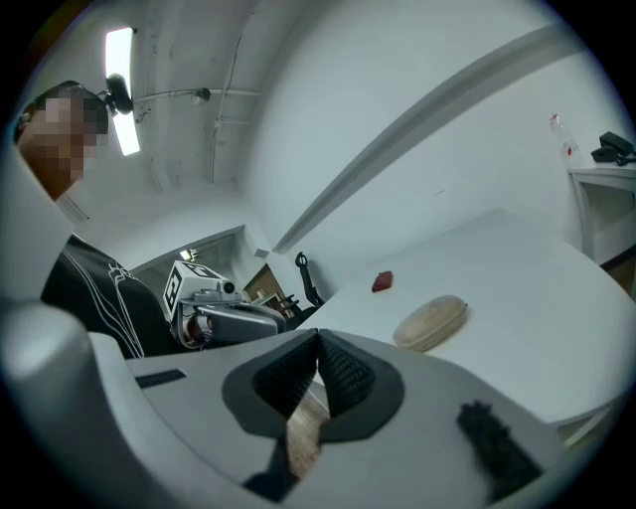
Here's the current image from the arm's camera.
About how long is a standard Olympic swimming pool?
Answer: 50 metres
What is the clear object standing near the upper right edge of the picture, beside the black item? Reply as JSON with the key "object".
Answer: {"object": "plastic bottle"}
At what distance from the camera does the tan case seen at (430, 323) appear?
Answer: approx. 20.9 cm
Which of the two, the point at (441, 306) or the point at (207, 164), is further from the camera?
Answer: the point at (207, 164)
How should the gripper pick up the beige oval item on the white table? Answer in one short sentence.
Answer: Close the jaws gently across its narrow middle and lift it straight up.
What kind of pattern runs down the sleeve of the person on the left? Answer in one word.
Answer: Stripes
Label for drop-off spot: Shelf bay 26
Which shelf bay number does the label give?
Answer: Shelf bay 26
